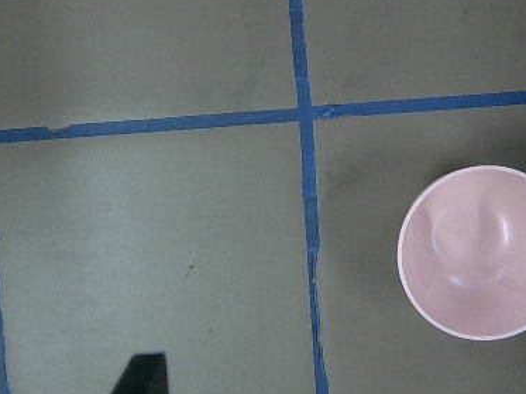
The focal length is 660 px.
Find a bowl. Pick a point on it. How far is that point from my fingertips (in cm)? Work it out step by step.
Where the fingertips would meet: at (363, 365), depth ≈ 16.0 cm
Bowl: at (485, 253), depth ≈ 48.2 cm
Ahead = object depth - fingertip depth = 48.2 - 16.0 = 32.2 cm
Right of the fingertips ≈ 11.5 cm
Down from the fingertips ≈ 3.3 cm
Straight-line distance = sqrt(ahead^2 + right^2 + down^2) = sqrt(32.2^2 + 11.5^2 + 3.3^2) = 34.4 cm
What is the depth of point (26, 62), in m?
0.473
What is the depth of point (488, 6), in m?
0.473
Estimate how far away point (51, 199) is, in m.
0.483
